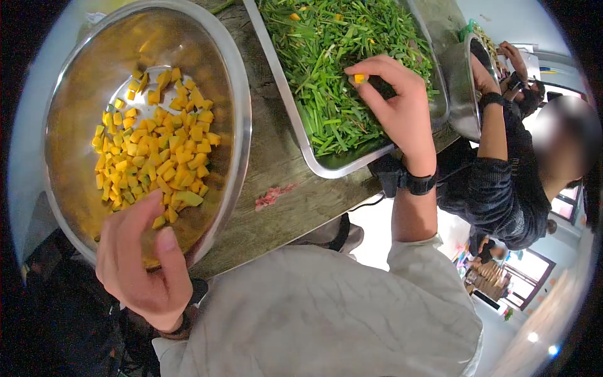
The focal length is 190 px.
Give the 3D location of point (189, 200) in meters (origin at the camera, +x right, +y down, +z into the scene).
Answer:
(-0.131, 0.019, 0.195)

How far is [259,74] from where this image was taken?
0.740 ft

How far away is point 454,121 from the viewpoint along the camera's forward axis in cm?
31.5

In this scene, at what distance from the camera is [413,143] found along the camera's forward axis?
211 mm

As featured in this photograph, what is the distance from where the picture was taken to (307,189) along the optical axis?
0.28 metres

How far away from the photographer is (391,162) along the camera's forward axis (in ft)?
0.86

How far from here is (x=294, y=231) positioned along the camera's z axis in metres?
0.29

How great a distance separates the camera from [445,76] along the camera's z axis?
0.876 ft

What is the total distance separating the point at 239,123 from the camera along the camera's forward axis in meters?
0.13

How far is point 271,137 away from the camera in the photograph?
251 millimetres
